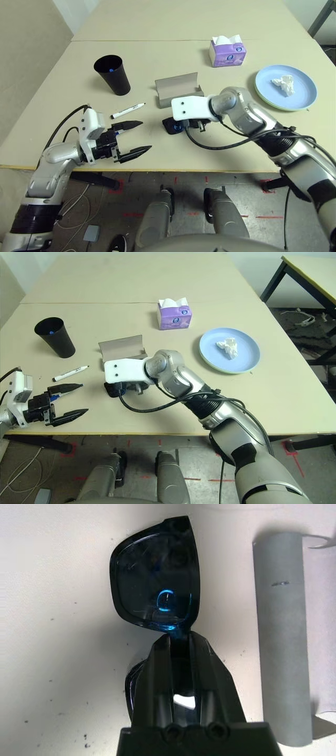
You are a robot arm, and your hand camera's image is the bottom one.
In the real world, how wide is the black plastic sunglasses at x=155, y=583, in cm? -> 5.8
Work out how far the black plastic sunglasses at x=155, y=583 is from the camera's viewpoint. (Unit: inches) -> 4.7
